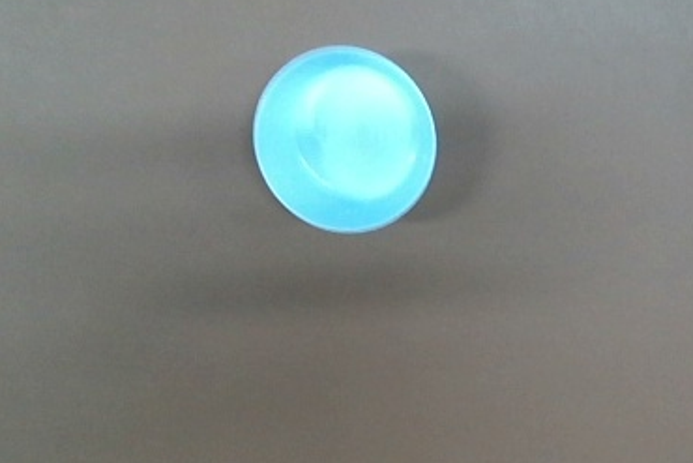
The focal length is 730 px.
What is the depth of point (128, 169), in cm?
52.9
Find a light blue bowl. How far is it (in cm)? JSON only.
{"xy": [343, 120], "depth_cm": 50.7}
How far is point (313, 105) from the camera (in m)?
0.503
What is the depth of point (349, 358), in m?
0.565
